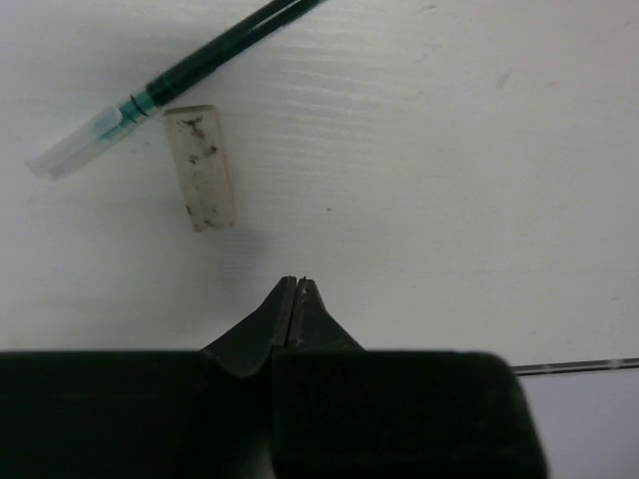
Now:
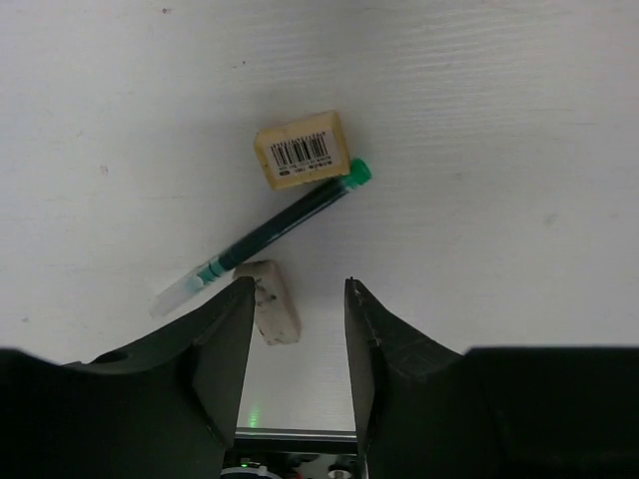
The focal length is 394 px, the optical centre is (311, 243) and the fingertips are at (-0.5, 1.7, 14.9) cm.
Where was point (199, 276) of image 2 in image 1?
[119, 110]
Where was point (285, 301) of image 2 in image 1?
[224, 162]
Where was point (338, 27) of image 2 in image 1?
out of view
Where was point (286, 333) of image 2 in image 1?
[220, 212]
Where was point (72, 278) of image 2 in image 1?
out of view
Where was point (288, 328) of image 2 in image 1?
[223, 203]
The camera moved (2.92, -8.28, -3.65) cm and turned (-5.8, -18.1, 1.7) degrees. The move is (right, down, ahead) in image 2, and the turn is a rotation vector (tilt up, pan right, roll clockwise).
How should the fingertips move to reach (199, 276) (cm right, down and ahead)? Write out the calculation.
Match in image 1: (119, 110)
Lens distortion: small
Without the rotation = (119, 110) rotated by (5.8, 18.1, -1.7) degrees = (248, 83)
Parallax in y = 83 - 276 = -193 px
Pixels from centre = 83 - 243 = -160 px
Depth = (focal length × move down - pixels from centre × move ahead) / parallax = (394 × (-8.28) - (-160) × (-3.65)) / (-193) = (-3262.32 - 584) / (-193) = -3846.32 / (-193) = 19.9 cm
Right of the camera = (x - centre x) × depth / focal length = (199 - 311) × 19.9 / 394 = -5.7 cm
Down from the camera = (y - centre y) × depth / focal length = (276 - 243) × 19.9 / 394 = 1.7 cm
From the fingertips = (right, down, depth) - fingertips = (-5.7, 1.7, 19.9) - (-0.5, 1.7, 14.9) = (-5.2, 0.0, 5.0) cm
Would the fingertips close on that exact spot? no
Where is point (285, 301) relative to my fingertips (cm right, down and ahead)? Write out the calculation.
Match in image 1: (224, 162)
Lens distortion: small
Without the rotation = (224, 162) rotated by (5.8, 18.1, -1.7) degrees = (346, 122)
Parallax in y = 122 - 301 = -179 px
Pixels from centre = 122 - 243 = -121 px
Depth = (focal length × move down - pixels from centre × move ahead) / parallax = (394 × (-8.28) - (-121) × (-3.65)) / (-179) = (-3262.32 - 441.65) / (-179) = -3703.97 / (-179) = 20.7 cm
Right of the camera = (x - centre x) × depth / focal length = (285 - 311) × 20.7 / 394 = -1.4 cm
Down from the camera = (y - centre y) × depth / focal length = (301 - 243) × 20.7 / 394 = 3.0 cm
From the fingertips = (right, down, depth) - fingertips = (-1.4, 3.0, 20.7) - (-0.5, 1.7, 14.9) = (-0.9, 1.3, 5.8) cm
Would the fingertips close on that exact spot? no
